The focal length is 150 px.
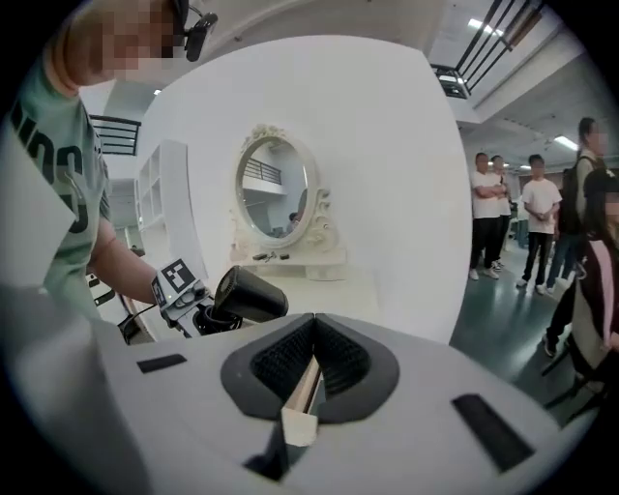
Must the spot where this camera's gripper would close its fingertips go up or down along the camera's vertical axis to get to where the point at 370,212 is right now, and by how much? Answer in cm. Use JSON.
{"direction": "up", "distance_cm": 20.6}

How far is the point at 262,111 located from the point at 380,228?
0.964 metres

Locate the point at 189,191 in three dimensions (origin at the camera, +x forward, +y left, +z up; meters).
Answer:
(1.009, 1.070, 0.454)

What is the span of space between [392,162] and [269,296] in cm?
73.8

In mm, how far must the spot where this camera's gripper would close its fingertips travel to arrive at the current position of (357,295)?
450

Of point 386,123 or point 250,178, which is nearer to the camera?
point 386,123

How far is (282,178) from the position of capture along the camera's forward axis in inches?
31.02

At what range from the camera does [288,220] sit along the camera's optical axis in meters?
0.825

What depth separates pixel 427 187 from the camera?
561mm

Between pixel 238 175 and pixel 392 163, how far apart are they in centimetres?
87.0

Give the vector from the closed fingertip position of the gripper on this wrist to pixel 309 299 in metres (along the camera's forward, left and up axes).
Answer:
(0.422, 0.006, -0.154)

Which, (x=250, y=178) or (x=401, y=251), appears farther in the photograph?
(x=250, y=178)

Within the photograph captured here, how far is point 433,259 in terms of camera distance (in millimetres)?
617

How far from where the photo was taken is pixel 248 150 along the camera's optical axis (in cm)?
76.0

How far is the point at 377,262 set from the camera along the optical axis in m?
0.700

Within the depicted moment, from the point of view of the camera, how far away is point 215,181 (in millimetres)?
902

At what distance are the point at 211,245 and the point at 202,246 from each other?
132mm

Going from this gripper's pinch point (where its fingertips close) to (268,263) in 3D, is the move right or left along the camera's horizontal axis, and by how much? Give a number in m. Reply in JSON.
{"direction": "left", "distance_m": 0.229}

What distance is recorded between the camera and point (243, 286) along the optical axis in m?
0.214

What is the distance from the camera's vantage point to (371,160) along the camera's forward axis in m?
0.609

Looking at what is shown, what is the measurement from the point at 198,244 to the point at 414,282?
1.584 meters

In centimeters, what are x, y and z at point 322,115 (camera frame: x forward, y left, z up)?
(61.1, -5.2, 66.5)

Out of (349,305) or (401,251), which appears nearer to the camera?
(349,305)

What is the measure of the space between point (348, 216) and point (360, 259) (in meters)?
0.227

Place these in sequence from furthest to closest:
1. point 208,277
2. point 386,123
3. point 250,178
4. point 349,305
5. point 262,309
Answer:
point 208,277, point 250,178, point 386,123, point 349,305, point 262,309

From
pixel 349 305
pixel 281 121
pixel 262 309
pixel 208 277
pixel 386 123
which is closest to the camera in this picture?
pixel 262 309

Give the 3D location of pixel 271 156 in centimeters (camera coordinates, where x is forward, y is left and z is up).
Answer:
(76.9, 24.1, 51.8)
